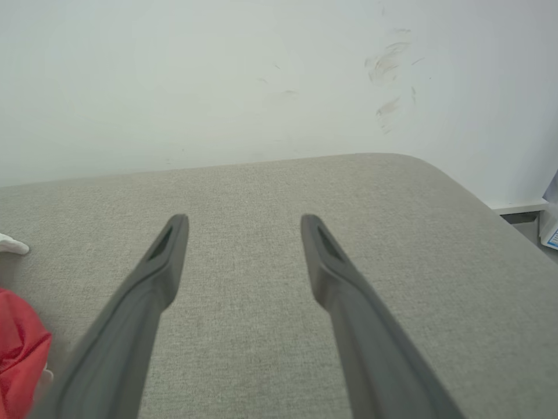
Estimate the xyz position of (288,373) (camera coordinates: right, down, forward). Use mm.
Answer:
(6, 113, 197)

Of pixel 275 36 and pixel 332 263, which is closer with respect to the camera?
pixel 332 263

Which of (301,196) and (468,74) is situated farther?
(468,74)

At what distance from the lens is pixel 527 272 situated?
28.4cm

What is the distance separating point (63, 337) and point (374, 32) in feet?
2.100

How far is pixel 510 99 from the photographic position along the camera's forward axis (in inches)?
25.63

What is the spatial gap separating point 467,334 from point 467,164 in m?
0.628

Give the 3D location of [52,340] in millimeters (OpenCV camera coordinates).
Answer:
(-177, 104, 197)

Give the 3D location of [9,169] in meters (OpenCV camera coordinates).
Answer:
(-0.597, -0.089, 0.543)

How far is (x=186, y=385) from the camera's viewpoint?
0.605 feet

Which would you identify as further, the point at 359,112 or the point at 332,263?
the point at 359,112

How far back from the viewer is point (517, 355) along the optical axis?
0.215 metres

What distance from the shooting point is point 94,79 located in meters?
0.484

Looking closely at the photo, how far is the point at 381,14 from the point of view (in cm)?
51.7

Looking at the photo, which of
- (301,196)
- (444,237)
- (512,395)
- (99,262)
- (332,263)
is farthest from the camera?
(301,196)

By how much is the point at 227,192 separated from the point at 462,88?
56.0 centimetres

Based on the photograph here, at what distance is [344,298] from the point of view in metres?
0.077

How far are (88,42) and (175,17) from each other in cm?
16.4

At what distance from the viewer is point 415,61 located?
22.57 inches

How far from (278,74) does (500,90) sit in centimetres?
47.7

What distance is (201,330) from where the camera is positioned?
21.4 cm

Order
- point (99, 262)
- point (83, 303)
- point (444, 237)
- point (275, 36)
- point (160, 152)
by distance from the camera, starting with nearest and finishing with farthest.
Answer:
point (83, 303) → point (99, 262) → point (444, 237) → point (275, 36) → point (160, 152)

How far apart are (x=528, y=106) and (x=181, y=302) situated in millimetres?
827
